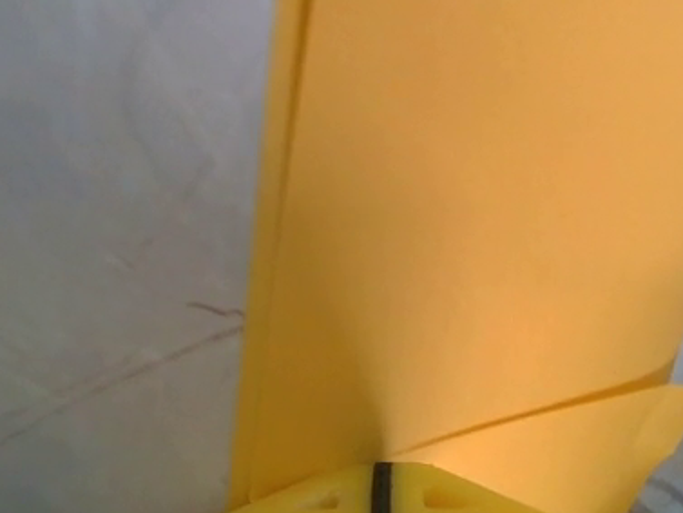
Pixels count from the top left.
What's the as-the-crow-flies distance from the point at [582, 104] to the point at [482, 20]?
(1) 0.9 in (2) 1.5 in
1
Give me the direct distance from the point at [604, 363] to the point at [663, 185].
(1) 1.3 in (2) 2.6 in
1
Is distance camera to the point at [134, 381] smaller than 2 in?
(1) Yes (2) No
2
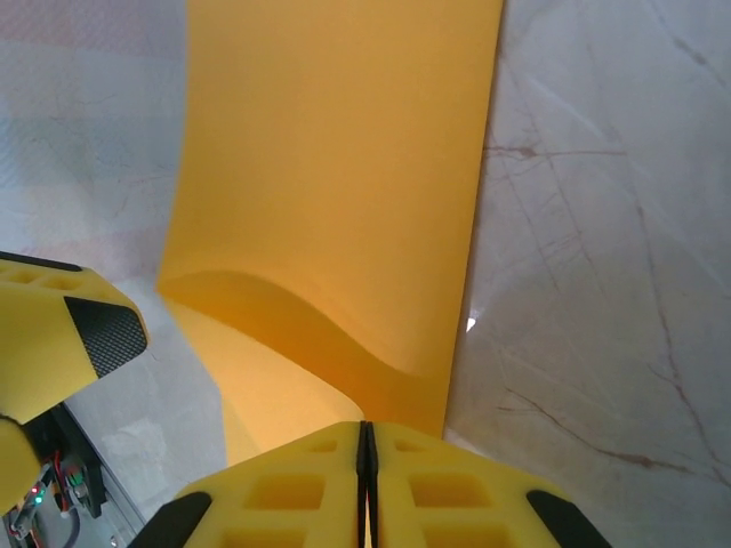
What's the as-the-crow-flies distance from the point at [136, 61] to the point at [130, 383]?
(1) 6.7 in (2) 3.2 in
1
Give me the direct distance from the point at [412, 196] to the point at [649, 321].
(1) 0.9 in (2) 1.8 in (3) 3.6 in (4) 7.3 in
2
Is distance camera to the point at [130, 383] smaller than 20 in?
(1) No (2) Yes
2
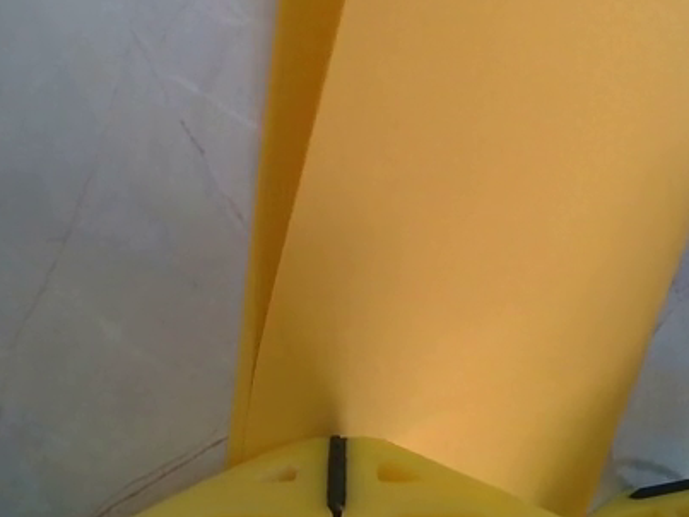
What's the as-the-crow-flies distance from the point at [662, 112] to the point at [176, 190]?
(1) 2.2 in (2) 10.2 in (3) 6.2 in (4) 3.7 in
4
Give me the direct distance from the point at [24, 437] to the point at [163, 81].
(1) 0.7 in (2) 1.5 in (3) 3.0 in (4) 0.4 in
2
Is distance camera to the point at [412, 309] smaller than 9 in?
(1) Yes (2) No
1
